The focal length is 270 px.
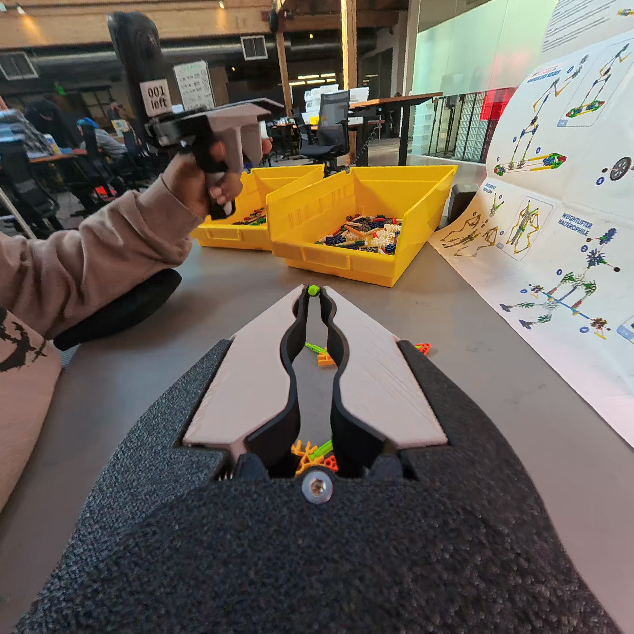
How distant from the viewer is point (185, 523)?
1.84 inches

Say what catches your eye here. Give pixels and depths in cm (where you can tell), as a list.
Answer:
- small green rod (313, 290)
- grey table (492, 390): 22.3 cm

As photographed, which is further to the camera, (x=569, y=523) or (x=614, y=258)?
(x=614, y=258)

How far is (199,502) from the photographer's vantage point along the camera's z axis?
0.049 metres

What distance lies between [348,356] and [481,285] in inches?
13.09

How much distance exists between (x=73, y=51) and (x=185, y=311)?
26.485ft

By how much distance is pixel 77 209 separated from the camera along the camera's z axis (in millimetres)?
4102

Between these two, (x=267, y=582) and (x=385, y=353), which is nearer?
(x=267, y=582)

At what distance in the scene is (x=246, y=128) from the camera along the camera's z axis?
310mm

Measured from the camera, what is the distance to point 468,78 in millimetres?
4060

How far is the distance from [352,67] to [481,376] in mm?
6009

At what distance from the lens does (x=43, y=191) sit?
2780 millimetres

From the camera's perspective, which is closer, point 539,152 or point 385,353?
point 385,353

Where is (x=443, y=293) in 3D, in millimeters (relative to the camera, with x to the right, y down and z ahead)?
(163, -30, 343)

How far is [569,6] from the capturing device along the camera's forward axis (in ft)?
1.029

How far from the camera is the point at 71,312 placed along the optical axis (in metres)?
0.334

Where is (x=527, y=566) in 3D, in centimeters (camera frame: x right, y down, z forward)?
(3.4, 4.0, 4.2)

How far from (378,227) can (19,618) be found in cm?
58.7
